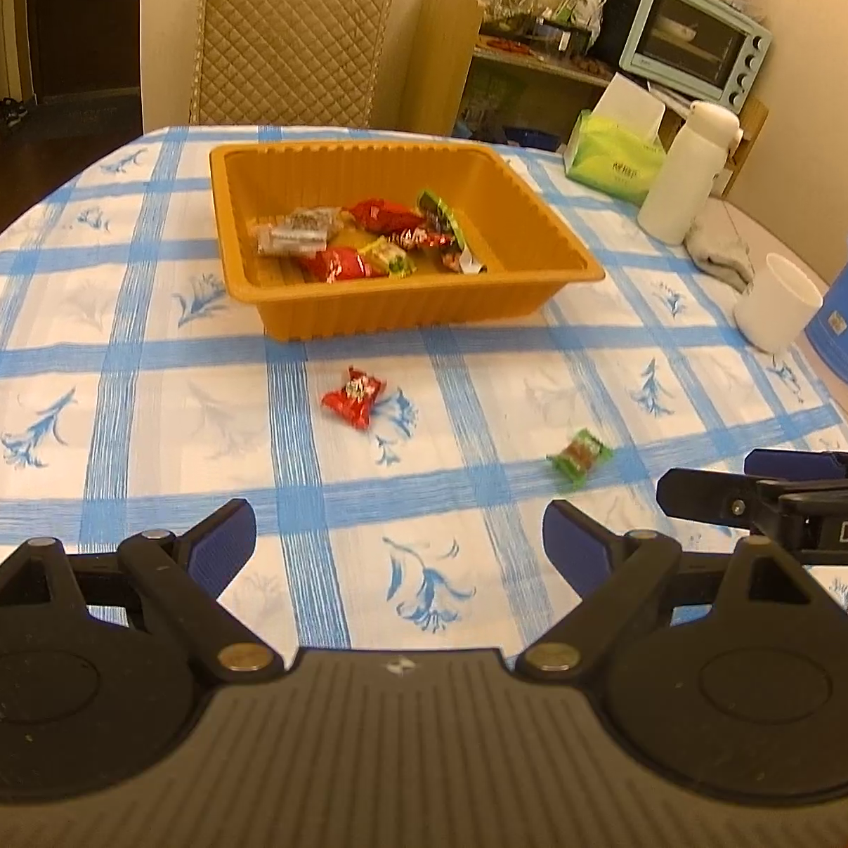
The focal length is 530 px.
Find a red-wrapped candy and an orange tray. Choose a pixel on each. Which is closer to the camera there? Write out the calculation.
Red-wrapped candy: pixel (352, 402), depth ≈ 32.0 cm
Orange tray: pixel (512, 231), depth ≈ 45.5 cm
Compare the depths: 32.0 < 45.5
Closer: red-wrapped candy
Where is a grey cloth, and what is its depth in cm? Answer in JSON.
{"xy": [719, 253], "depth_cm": 54.2}
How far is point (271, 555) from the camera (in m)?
0.26
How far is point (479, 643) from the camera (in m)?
0.25
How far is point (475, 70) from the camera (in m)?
1.27
